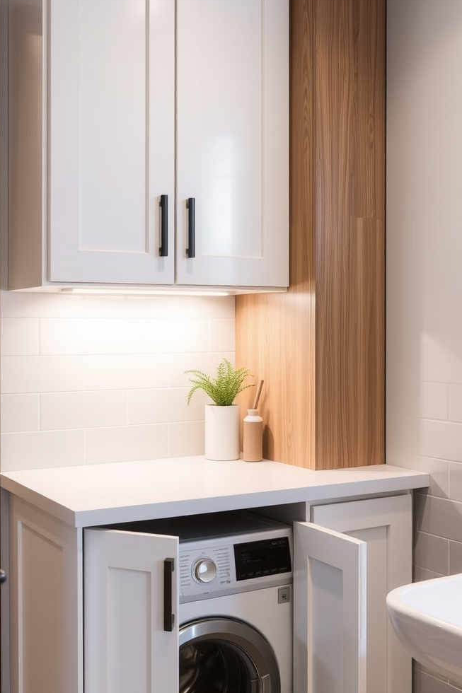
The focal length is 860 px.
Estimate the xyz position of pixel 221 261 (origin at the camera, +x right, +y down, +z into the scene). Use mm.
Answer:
(-29, -247, 2528)

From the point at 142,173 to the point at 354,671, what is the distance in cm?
143

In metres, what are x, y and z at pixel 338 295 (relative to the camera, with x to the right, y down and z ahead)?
(0.32, -0.15, 2.60)

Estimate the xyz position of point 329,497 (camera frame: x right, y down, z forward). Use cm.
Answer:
(27, 41, 234)

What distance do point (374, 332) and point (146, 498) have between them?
0.96 m

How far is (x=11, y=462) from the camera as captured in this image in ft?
8.40

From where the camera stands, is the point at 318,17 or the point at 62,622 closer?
the point at 62,622

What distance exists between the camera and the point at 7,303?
258 centimetres

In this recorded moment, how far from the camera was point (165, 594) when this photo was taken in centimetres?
199

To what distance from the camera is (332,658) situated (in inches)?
86.6

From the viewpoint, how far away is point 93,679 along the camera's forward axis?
2019mm

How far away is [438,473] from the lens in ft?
8.21

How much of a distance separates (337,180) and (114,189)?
26.8 inches

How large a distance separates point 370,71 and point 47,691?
2.03 meters

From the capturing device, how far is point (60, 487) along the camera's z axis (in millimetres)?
2300

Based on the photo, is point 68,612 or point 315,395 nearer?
point 68,612

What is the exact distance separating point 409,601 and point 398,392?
36.4 inches

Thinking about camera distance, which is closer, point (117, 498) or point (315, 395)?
point (117, 498)

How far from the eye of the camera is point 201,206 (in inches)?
98.5

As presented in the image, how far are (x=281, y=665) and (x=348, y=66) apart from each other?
5.77 feet

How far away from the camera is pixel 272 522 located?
2384 mm
